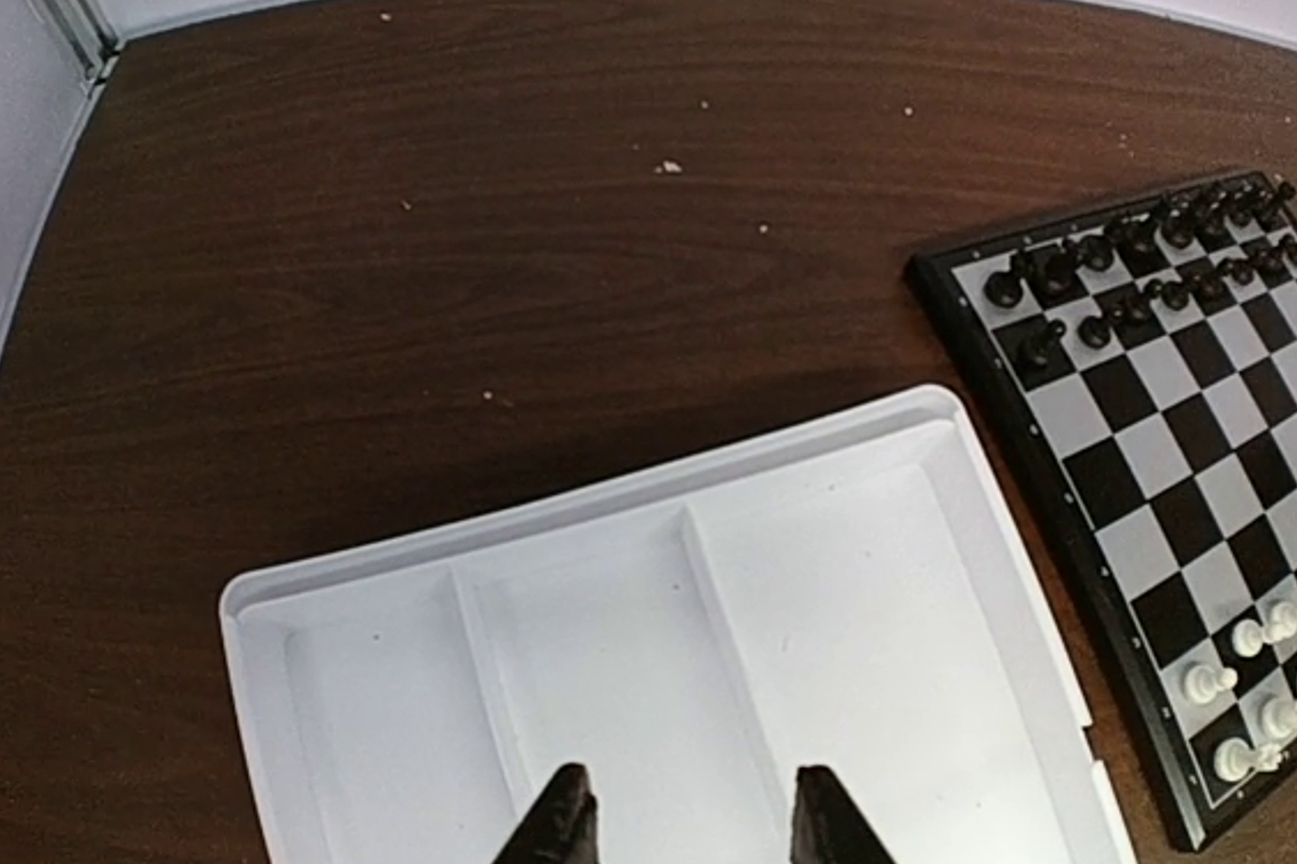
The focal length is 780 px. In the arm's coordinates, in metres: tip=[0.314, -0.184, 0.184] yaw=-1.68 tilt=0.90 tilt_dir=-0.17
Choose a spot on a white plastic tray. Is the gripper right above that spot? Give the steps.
White plastic tray: pixel (710, 623)
Going straight down, the gripper lands at: (656, 779)
Error right in the image: about 0.018 m
Error up in the image: about 0.056 m
Image right, in the arm's axes = (cos(yaw), sin(yaw)) = (cos(-1.68), sin(-1.68)) = (-0.109, -0.994)
Image up, in the arm's axes = (-sin(yaw), cos(yaw)) = (0.994, -0.109)
Move = error right * image right + error up * image up = 0.018 * (-0.109, -0.994) + 0.056 * (0.994, -0.109) = (0.054, -0.024) m
New position = tip + move = (0.314, -0.184) + (0.054, -0.024) = (0.368, -0.208) m
Length of the move = sqrt(0.054^2 + (-0.024)^2) = 0.059 m
Lined up (within 0.02 m)? 0.059 >= 0.02, so no
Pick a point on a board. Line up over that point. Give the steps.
Board: pixel (1203, 457)
Going straight down, the gripper lands at: (656, 779)
Error right in the image: about 0.239 m
Error up in the image: about 0.119 m
Image right, in the arm's axes = (cos(yaw), sin(yaw)) = (cos(-1.68), sin(-1.68)) = (-0.109, -0.994)
Image up, in the arm's axes = (-sin(yaw), cos(yaw)) = (0.994, -0.109)
Move = error right * image right + error up * image up = 0.239 * (-0.109, -0.994) + 0.119 * (0.994, -0.109) = (0.092, -0.251) m
New position = tip + move = (0.314, -0.184) + (0.092, -0.251) = (0.406, -0.435) m
Length of the move = sqrt(0.092^2 + (-0.251)^2) = 0.267 m
Already lined up (within 0.02 m)? 0.267 >= 0.02, so no
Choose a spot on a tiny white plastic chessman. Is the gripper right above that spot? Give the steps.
Tiny white plastic chessman: pixel (1238, 756)
Going straight down, the gripper lands at: (656, 779)
Error right in the image: about 0.230 m
Error up in the image: about -0.013 m (measured parallel to the ground, though from here the point appears above the landing spot)
Image right, in the arm's axes = (cos(yaw), sin(yaw)) = (cos(-1.68), sin(-1.68)) = (-0.109, -0.994)
Image up, in the arm's axes = (-sin(yaw), cos(yaw)) = (0.994, -0.109)
Move = error right * image right + error up * image up = 0.230 * (-0.109, -0.994) + (-0.013) * (0.994, -0.109) = (-0.038, -0.227) m
New position = tip + move = (0.314, -0.184) + (-0.038, -0.227) = (0.276, -0.411) m
Length of the move = sqrt((-0.038)^2 + (-0.227)^2) = 0.230 m
Lined up (within 0.02 m)? 0.230 >= 0.02, so no
